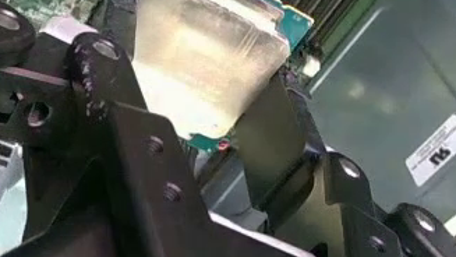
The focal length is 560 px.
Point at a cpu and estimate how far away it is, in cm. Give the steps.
Pixel: (207, 49)
Endpoints: (135, 15), (263, 86)
Apparent size = √((263 − 135)² + (86 − 15)²) = 146 px
Real size ≈ 4.0 cm
Distance from the camera = focal length × real size ÷ apparent size = 560 × 4.0 ÷ 146 = 15.3 cm
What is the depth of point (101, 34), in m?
0.120
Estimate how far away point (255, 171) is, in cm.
14.0
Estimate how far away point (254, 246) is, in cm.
8.8
